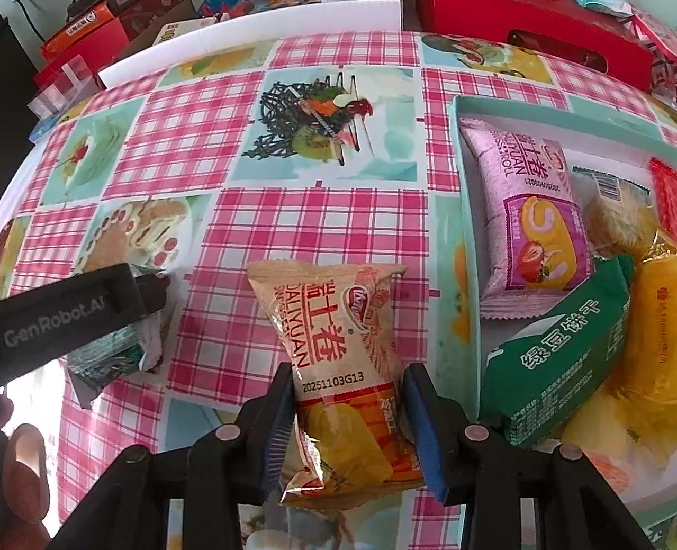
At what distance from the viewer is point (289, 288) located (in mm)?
121

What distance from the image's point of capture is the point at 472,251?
0.124 meters

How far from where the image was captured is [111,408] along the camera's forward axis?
14.1 cm

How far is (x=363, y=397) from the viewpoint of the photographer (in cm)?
10.0

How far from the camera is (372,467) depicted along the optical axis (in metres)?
0.090

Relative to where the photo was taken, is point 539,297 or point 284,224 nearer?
point 539,297

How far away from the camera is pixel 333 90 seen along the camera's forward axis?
0.215 meters

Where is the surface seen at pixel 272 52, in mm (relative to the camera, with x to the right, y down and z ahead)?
(-61, -203, 243)

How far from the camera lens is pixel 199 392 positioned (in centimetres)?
14.2

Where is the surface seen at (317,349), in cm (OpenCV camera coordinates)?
(-0.7, 2.5, 10.7)

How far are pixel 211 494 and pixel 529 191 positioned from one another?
6.15 inches

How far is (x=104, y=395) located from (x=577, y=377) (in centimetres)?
22.9

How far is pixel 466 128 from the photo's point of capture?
15.7 cm

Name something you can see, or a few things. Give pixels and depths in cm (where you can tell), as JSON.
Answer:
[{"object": "orange swiss-roll packet", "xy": [335, 336], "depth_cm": 10.9}, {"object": "red box", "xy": [526, 19]}, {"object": "pale teal tray", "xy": [475, 336], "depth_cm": 11.2}, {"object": "pink roll packet", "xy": [526, 219], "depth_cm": 11.9}, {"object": "green biscuit packet", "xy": [559, 352], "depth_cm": 8.6}]

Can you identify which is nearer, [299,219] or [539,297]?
[539,297]

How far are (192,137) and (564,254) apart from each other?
0.829 ft

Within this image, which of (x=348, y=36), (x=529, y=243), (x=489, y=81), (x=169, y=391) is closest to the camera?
(x=529, y=243)

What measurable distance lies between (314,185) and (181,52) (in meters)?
0.295
